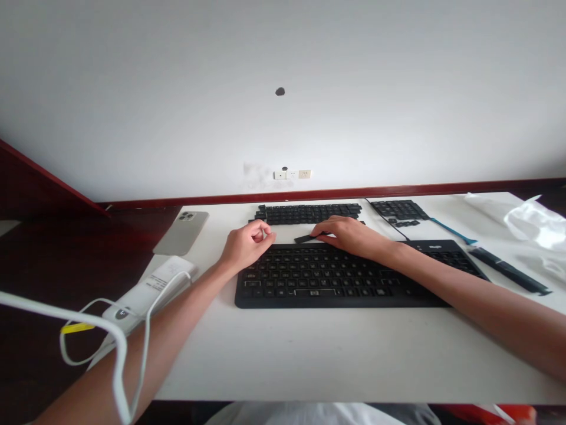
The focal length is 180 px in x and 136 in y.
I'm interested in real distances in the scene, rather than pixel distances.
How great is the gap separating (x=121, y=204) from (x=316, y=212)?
1987 millimetres

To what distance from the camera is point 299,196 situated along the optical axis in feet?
5.110

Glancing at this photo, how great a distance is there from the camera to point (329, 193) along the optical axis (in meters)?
1.552

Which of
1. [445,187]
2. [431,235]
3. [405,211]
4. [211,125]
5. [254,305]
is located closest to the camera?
[254,305]

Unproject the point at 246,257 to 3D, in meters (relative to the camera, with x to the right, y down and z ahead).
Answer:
(-0.067, 0.106, 0.328)

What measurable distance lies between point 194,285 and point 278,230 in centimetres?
21.9

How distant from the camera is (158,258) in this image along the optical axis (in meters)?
0.387

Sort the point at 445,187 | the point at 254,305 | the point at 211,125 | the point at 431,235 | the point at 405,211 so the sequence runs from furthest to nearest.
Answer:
1. the point at 445,187
2. the point at 211,125
3. the point at 405,211
4. the point at 431,235
5. the point at 254,305

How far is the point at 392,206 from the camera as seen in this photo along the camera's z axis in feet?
1.567

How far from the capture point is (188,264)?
13.52 inches

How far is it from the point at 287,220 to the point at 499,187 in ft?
6.287

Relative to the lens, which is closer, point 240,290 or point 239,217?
point 240,290

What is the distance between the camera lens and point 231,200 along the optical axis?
1441 mm

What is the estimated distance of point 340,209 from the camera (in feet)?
1.557

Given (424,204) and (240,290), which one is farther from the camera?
(424,204)

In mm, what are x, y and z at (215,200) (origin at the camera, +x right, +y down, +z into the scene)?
(-571, -135, 1514)

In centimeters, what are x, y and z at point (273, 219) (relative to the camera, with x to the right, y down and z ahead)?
(-2.6, 2.3, 45.5)

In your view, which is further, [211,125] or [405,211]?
[211,125]

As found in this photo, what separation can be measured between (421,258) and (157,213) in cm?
191.2

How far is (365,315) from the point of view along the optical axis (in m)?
0.291

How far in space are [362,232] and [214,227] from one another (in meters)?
0.332

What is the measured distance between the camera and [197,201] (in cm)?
156.7

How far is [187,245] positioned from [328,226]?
0.320 meters
